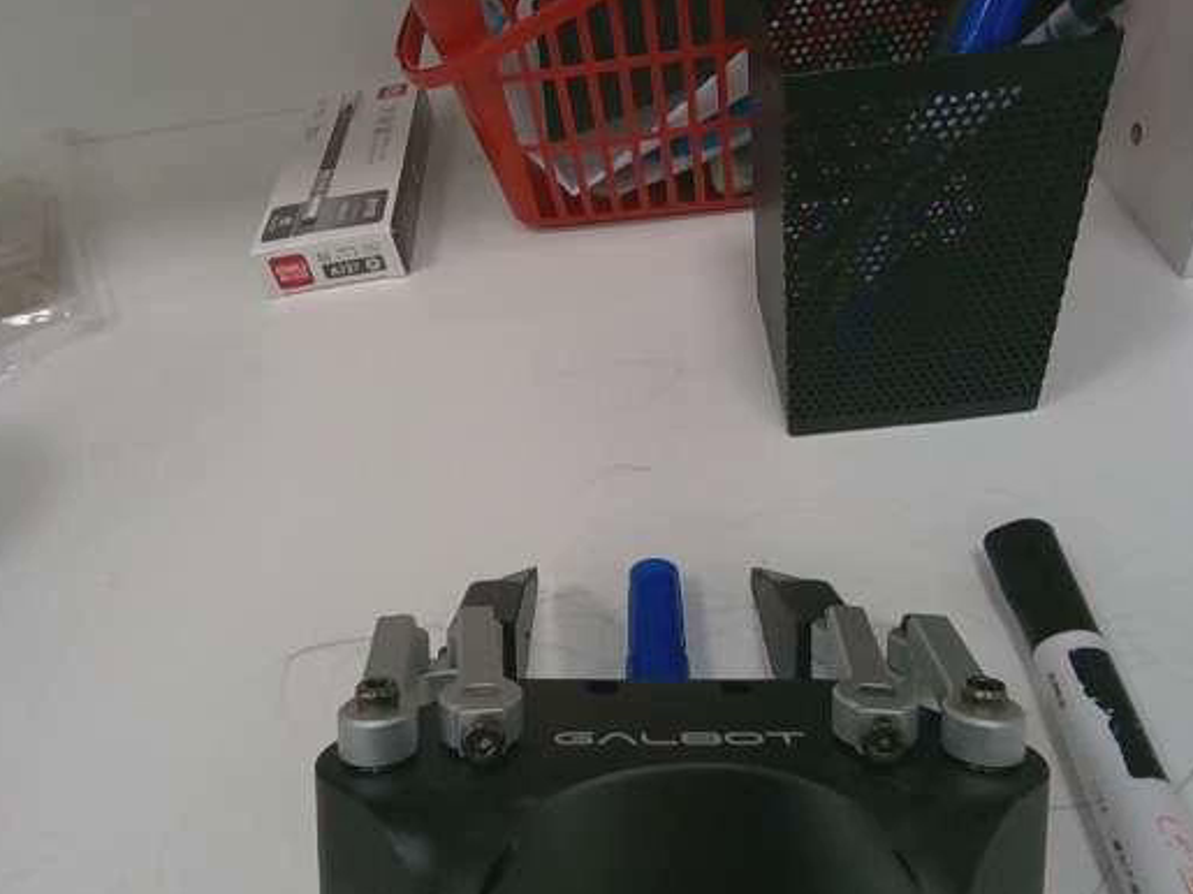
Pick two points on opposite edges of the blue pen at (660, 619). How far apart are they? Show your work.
Real size ≈ 1.3 cm
Opposite edges: (626, 619), (684, 619)
Size in the image = 684 − 626 = 58 px
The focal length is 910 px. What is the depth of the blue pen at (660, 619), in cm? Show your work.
Distance from the camera = focal length × real size ÷ size in the image = 910 × 1.3 ÷ 58 = 20.4 cm
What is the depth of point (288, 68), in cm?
49.0
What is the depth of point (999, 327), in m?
0.239
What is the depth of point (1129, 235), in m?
0.310
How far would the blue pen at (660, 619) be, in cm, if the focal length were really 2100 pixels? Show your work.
Distance from the camera = focal length × real size ÷ size in the image = 2100 × 1.3 ÷ 58 = 47.1 cm
